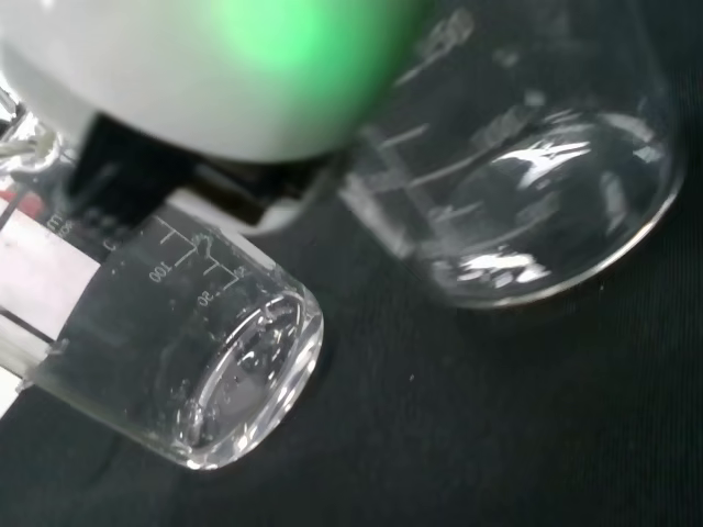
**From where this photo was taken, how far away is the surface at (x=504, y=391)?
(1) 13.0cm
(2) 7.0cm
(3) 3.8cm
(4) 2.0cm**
(1)

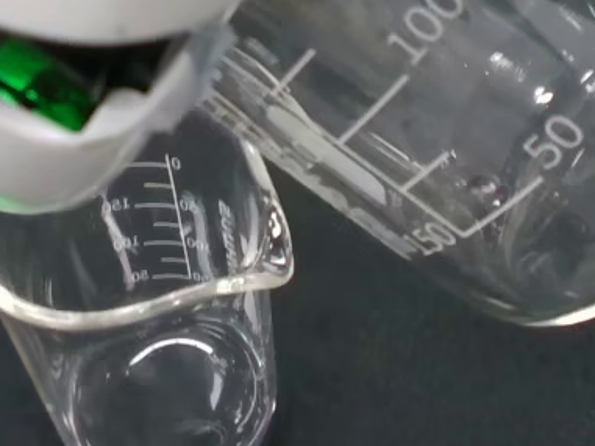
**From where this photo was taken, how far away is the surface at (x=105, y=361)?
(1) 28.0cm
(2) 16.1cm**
(1)

